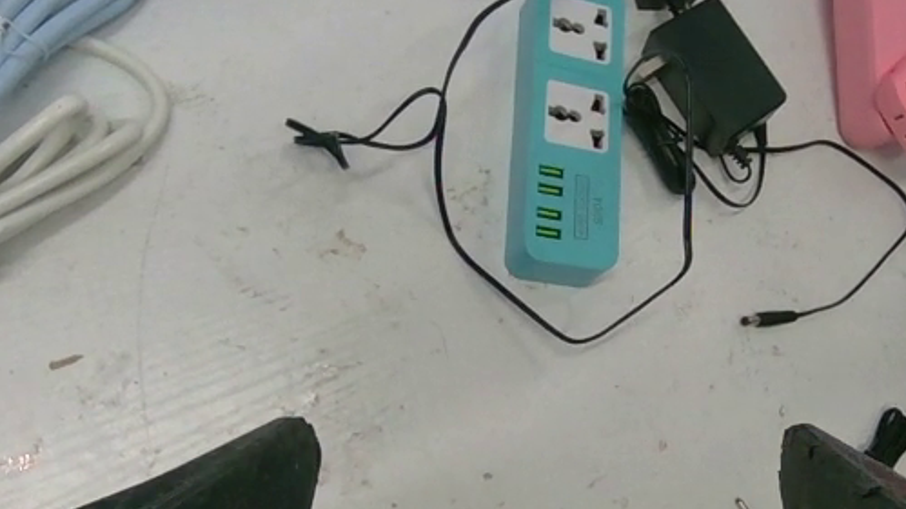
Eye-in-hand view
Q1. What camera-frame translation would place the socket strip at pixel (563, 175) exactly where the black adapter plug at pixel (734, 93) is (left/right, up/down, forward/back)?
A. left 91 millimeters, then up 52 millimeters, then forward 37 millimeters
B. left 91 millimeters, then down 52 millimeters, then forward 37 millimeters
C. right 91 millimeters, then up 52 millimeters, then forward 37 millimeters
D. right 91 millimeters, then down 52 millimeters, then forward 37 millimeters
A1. C. right 91 millimeters, then up 52 millimeters, then forward 37 millimeters

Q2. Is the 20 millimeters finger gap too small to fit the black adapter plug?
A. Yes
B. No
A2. A. Yes

